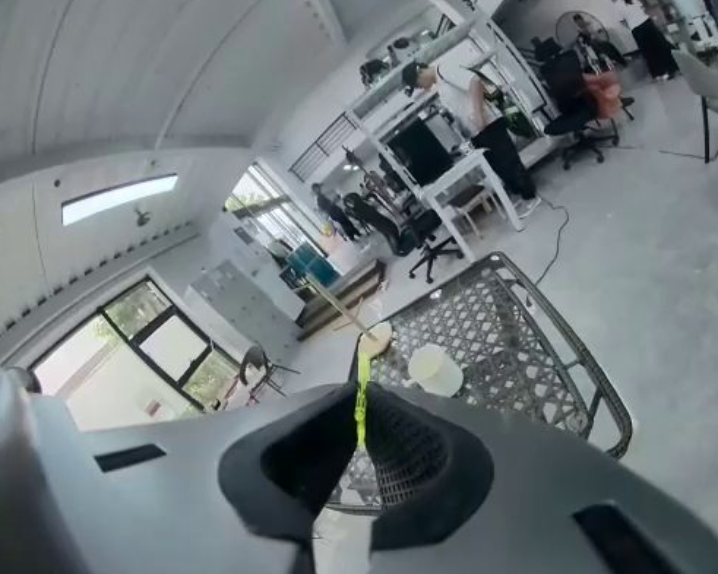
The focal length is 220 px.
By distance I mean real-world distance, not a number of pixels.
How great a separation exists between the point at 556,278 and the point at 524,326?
1.05m

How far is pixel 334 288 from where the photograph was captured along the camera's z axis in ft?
11.76

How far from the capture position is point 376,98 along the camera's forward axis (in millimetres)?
2064

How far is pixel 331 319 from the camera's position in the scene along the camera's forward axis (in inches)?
127.06

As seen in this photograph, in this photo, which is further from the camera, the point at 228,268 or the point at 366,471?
the point at 228,268

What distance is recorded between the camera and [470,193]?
1945mm

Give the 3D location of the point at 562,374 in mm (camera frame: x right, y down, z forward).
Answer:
(352, 158, 287)

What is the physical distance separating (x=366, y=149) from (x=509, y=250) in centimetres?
716.9

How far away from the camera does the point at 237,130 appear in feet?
7.78

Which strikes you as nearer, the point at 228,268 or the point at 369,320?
the point at 369,320

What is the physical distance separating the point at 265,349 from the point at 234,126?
3084mm

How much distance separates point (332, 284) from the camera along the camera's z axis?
3869 mm

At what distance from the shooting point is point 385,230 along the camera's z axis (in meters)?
2.10

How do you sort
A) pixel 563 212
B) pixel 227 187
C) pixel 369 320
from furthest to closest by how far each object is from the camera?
pixel 227 187, pixel 369 320, pixel 563 212

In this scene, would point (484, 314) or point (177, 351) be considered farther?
point (177, 351)

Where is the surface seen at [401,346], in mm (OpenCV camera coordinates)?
(133, 191, 681)

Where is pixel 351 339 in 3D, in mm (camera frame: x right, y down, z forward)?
(-83, 591, 2447)

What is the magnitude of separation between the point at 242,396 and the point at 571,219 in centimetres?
381.9

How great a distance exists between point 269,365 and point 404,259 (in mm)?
2157

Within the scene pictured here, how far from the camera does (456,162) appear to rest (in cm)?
155.9

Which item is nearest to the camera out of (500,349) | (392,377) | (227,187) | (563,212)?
(500,349)

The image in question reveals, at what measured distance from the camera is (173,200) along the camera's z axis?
2.48 m

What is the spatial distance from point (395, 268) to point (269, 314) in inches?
83.97
